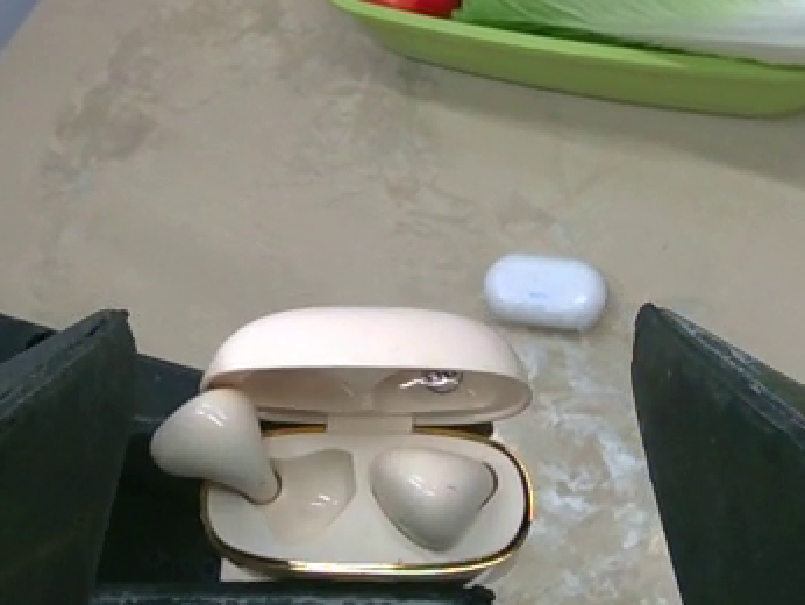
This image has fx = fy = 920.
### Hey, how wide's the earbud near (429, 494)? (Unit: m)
0.017 m

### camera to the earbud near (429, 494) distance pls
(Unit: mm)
138 mm

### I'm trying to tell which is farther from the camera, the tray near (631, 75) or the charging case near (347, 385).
the tray

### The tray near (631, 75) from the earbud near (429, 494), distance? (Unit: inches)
16.4 in

